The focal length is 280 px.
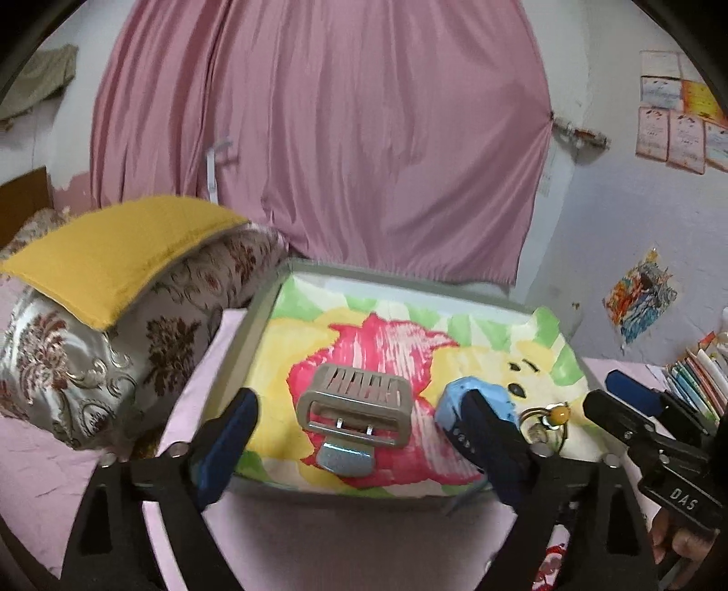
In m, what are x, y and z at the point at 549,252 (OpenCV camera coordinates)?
(1.054, -0.353, 1.261)

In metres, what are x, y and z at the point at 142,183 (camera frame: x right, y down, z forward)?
(-1.148, -0.704, 1.021)

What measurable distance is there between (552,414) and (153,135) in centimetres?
170.2

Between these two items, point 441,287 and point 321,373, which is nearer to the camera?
point 321,373

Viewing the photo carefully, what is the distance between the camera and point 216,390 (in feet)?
0.475

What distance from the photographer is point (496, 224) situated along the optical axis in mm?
1182

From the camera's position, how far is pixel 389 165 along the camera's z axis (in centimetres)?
109.4

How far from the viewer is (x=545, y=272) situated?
1.296 m

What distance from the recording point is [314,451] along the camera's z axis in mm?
151

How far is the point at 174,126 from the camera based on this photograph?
0.874 meters

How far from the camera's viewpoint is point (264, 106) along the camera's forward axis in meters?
0.919

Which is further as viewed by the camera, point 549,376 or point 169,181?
point 169,181

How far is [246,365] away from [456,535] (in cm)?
18.4

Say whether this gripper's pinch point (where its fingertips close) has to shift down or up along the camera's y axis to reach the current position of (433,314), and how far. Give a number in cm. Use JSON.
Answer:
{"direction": "up", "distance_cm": 3.8}

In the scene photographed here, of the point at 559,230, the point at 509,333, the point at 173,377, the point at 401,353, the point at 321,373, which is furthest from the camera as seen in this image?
the point at 559,230

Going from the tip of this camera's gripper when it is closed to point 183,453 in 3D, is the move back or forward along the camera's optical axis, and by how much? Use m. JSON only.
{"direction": "back", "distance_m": 0.066}

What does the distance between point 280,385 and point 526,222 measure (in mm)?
1443

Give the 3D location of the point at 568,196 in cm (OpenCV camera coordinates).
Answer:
(112.6, -64.6, 108.7)

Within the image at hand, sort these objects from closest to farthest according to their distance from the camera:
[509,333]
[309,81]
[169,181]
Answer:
[509,333], [309,81], [169,181]

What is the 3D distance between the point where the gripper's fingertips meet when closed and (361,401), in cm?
0.8

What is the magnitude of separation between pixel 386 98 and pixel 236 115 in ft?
2.202

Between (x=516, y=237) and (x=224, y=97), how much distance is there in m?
1.573

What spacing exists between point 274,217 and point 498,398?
4.134 feet

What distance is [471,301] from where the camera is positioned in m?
0.343

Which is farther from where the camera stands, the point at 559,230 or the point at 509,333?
the point at 559,230

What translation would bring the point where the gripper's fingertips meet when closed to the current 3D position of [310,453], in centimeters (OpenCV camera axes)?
(-2.8, 4.6, 1.9)

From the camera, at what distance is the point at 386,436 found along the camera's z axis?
0.146m
